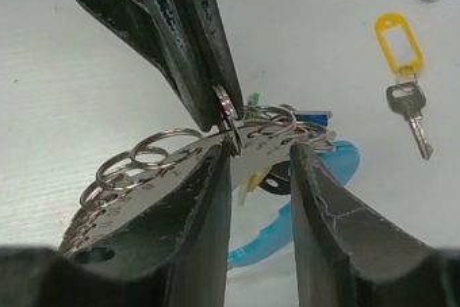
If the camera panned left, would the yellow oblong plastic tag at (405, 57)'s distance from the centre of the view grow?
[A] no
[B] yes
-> [B]
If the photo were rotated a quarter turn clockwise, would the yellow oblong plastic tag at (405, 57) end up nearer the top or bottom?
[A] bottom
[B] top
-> [A]
